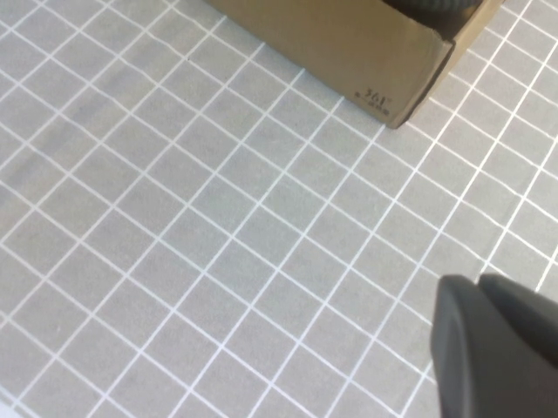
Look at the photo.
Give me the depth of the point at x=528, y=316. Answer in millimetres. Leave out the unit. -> 88
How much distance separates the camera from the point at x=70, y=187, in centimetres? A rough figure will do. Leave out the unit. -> 45
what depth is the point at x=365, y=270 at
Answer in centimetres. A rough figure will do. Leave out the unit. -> 45
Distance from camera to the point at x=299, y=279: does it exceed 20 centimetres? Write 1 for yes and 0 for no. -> 1
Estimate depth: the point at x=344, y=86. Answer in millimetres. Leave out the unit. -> 491
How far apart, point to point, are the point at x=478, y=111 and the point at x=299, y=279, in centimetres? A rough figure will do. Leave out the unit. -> 25
